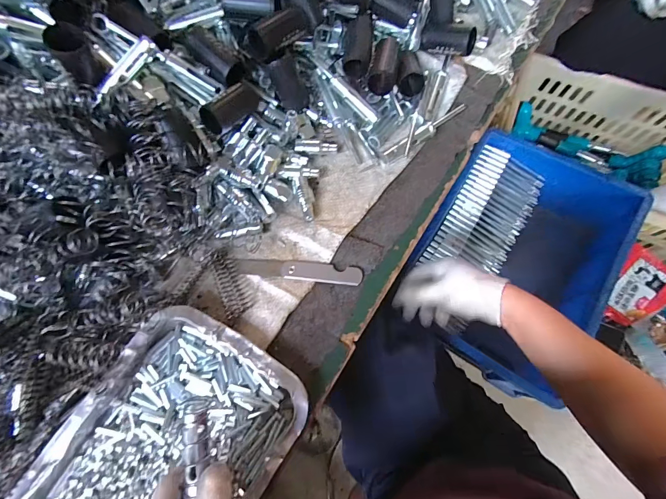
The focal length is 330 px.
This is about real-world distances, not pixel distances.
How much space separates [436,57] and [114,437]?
57.1cm

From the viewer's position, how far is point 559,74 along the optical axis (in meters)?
0.819

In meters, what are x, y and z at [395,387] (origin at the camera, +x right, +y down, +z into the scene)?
(0.078, 0.175, 0.421)

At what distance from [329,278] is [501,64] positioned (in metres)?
0.370

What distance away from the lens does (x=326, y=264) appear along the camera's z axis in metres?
0.377

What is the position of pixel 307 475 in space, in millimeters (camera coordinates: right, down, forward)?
(-63, 560, 827)

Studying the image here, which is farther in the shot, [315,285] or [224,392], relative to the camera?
[315,285]

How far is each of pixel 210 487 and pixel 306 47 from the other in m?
0.457

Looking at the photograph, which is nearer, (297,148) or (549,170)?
(297,148)

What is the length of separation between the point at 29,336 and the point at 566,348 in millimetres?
510

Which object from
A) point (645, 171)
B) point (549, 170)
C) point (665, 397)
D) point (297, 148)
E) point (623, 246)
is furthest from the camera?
point (645, 171)

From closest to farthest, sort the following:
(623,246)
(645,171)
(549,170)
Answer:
(623,246), (549,170), (645,171)

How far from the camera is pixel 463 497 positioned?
11.27 inches

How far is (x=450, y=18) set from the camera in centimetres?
43.3

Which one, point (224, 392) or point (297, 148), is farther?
point (297, 148)

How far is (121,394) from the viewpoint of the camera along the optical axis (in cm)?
31.7

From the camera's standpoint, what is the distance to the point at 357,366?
45.1 centimetres

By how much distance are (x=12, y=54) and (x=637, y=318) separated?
3.184ft

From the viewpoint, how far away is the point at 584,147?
93.3cm

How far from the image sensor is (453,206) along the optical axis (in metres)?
0.619

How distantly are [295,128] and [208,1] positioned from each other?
0.182 metres

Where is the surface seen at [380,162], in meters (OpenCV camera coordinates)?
(0.059, -0.109, 0.416)

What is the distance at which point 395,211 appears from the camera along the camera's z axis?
398 millimetres
